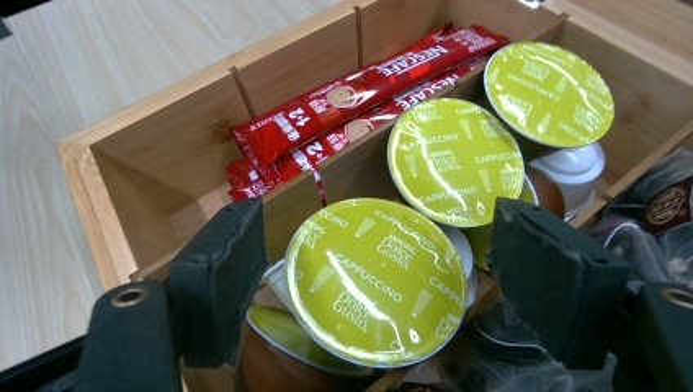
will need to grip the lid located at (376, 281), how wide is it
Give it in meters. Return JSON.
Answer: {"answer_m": 0.044}
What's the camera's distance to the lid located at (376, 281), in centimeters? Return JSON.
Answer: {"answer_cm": 8.7}
